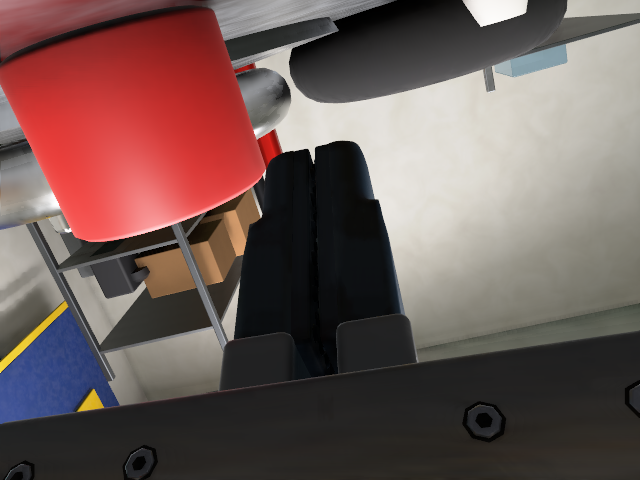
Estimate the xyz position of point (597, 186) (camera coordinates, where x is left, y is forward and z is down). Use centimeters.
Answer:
(-250.1, 465.4, -48.2)

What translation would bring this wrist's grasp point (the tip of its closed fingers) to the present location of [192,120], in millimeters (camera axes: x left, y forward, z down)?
(61, 105, -46)

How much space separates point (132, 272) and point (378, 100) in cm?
247.9

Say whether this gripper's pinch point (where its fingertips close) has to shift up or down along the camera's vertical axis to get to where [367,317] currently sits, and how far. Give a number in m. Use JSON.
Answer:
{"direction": "down", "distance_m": 0.021}

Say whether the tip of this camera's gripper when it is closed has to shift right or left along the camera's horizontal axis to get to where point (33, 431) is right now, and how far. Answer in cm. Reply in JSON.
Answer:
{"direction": "left", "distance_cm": 4.3}

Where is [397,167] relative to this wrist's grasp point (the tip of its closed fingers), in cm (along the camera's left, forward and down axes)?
(-70.1, 455.6, -64.9)

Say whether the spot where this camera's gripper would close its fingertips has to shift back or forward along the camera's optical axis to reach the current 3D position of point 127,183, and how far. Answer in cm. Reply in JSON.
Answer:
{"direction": "forward", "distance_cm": 10.1}

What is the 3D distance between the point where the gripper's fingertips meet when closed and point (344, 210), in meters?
0.032

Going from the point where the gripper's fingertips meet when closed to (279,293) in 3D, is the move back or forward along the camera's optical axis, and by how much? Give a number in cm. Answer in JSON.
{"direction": "back", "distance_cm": 4.3}

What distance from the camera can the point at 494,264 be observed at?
4.991 meters

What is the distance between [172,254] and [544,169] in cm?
329.1

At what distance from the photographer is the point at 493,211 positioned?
4793 millimetres

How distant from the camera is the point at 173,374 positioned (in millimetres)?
5685

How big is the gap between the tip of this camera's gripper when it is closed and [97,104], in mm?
140

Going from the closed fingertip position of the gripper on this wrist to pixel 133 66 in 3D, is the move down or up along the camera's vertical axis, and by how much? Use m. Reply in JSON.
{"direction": "up", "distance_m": 0.065}

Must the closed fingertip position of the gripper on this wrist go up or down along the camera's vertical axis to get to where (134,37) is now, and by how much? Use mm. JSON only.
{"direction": "up", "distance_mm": 76}

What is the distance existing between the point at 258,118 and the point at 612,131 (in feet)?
14.958

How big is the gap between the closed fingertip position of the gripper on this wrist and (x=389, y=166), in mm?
4647

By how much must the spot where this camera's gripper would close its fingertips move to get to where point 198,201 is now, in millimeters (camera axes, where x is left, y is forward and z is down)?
(60, 112, -9)

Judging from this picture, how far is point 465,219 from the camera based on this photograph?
4.837m
